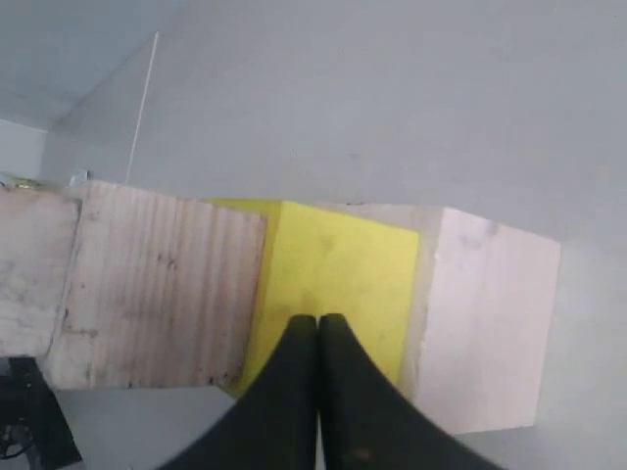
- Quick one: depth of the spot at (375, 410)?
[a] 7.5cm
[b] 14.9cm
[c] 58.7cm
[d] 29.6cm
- [a]
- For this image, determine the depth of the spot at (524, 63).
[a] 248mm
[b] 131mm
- [a]
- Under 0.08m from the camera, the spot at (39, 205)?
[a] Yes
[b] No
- [b]
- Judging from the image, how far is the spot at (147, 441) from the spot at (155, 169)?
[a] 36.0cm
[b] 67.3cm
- [a]
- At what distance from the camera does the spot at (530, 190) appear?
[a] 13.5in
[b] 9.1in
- [b]
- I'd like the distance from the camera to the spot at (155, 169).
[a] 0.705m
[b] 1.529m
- [a]
